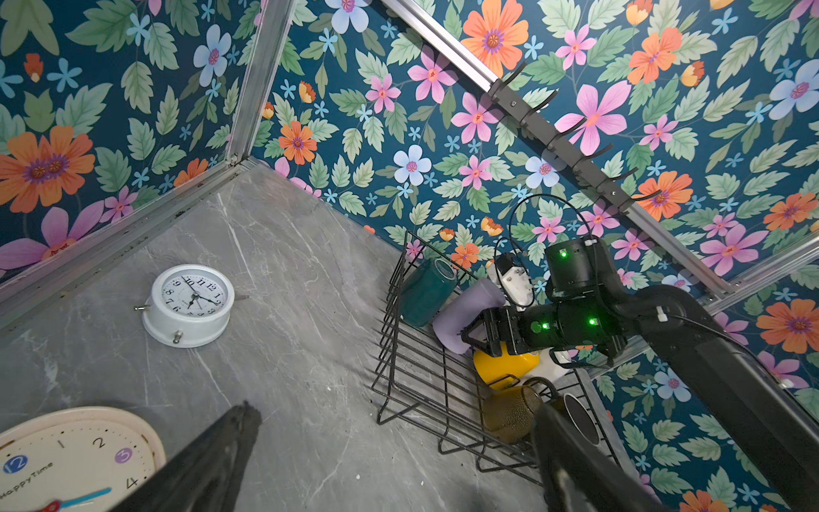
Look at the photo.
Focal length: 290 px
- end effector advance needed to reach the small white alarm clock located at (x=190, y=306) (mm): 210
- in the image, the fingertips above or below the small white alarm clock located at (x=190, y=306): below
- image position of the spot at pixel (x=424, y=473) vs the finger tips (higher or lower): lower
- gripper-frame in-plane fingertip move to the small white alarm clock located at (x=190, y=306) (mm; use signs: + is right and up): [-226, -103]
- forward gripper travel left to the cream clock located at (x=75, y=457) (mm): 72
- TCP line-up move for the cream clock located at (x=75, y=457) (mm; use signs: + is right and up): [-239, -134]
